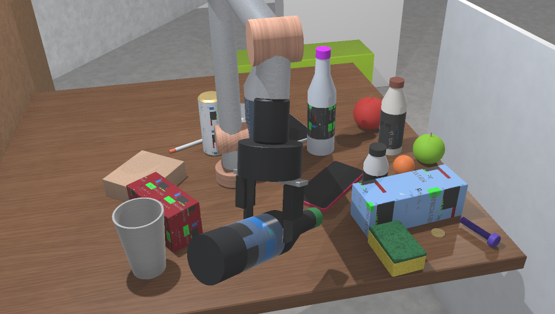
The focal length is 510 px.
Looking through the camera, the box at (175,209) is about 0.8 meters away.
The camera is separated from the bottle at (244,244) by 0.6 meters.
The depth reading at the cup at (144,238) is 0.7 meters.
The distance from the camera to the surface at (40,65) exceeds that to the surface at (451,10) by 0.6 meters.
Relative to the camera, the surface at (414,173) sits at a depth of 0.9 meters.
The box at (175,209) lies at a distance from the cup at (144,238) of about 0.1 meters.
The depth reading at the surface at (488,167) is 1.4 meters.
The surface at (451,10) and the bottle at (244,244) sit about 1.2 meters from each other.
